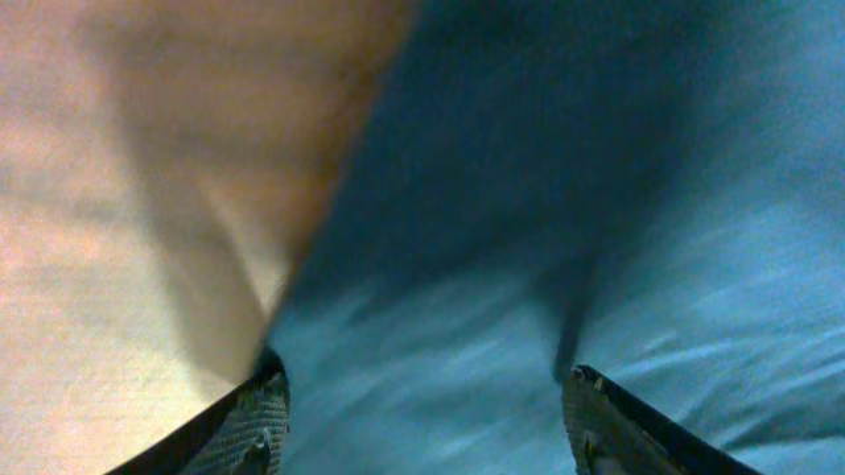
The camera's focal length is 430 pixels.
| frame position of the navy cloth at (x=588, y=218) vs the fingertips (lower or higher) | higher |
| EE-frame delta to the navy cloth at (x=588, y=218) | 34 mm to the right, 37 mm up, 10 mm forward |
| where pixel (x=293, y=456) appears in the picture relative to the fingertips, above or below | below |
